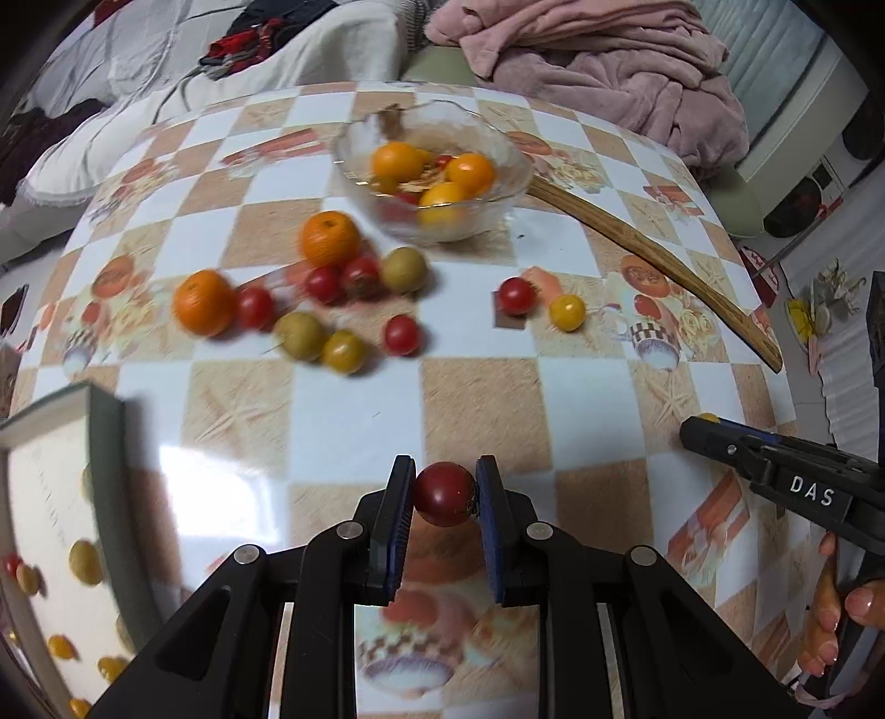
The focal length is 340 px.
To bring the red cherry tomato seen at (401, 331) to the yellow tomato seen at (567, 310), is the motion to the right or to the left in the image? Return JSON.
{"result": "right"}

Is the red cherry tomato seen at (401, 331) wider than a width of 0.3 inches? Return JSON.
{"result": true}

